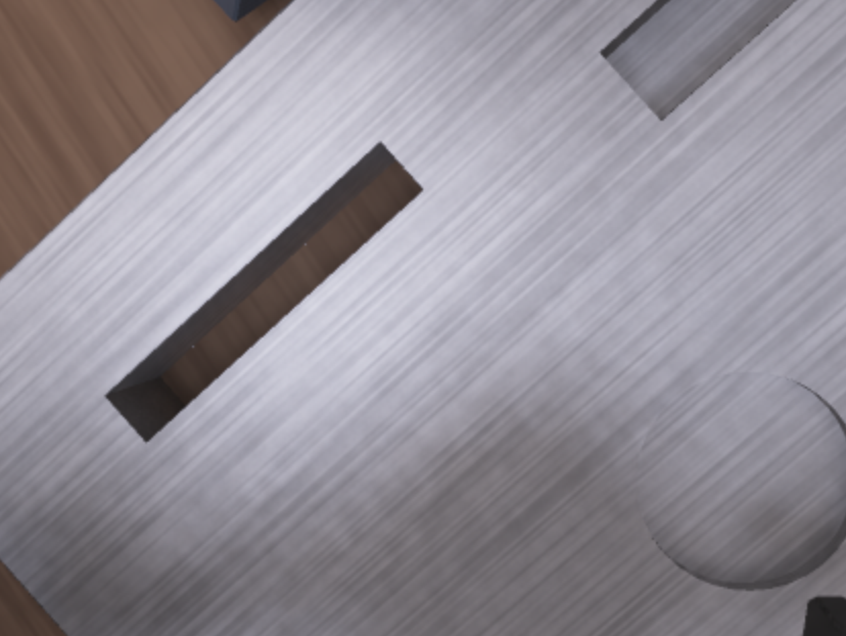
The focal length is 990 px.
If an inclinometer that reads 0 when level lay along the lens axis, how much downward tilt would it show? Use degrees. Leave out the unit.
85
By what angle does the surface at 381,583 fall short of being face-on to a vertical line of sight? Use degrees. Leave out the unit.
0
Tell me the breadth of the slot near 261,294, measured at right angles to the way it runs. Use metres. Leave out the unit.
0.009
